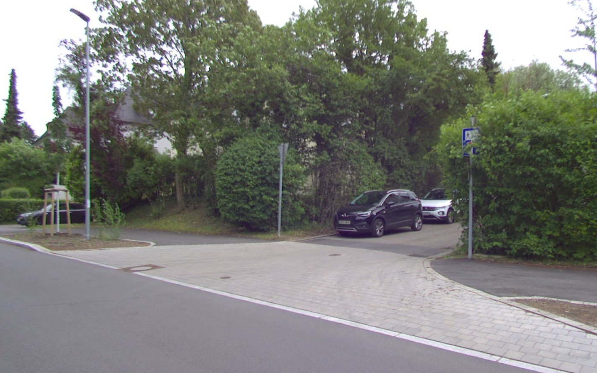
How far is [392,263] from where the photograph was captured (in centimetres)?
919

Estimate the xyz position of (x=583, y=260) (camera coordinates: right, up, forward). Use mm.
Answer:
(5805, -1463, 8168)

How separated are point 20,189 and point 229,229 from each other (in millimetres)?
23286

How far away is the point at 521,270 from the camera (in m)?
7.62

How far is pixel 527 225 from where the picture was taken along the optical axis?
9416 mm

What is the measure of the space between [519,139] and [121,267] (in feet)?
30.5

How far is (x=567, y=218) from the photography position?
8200mm

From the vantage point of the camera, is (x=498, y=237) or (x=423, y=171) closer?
(x=498, y=237)

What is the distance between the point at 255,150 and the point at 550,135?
31.9ft

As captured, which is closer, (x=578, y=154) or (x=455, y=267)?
(x=455, y=267)

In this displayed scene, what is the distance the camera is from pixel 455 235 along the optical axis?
1435cm

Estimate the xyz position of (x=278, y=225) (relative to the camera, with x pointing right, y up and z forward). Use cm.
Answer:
(-71, -139, 1545)

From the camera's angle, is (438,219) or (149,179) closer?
(438,219)

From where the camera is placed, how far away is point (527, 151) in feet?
27.3

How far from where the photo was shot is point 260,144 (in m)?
15.5

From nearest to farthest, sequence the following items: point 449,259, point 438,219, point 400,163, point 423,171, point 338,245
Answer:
point 449,259 < point 338,245 < point 438,219 < point 400,163 < point 423,171

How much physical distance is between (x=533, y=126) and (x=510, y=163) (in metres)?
0.90

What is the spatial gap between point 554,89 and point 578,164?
77.4 inches

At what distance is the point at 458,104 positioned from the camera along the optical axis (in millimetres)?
19999

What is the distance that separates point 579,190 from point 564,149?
0.91m

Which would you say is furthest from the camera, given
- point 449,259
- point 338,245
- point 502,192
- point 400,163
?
point 400,163

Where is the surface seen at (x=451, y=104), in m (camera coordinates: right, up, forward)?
(6.77, 3.52, 18.21)

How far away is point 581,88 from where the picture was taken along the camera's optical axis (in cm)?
854
